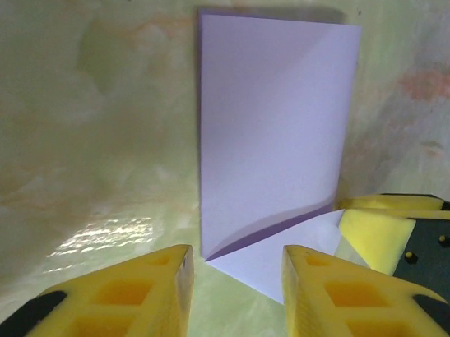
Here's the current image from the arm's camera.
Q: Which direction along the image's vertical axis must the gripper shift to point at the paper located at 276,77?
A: Up
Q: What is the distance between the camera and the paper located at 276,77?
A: 14.7 cm
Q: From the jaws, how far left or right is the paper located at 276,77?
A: 1.7 cm right
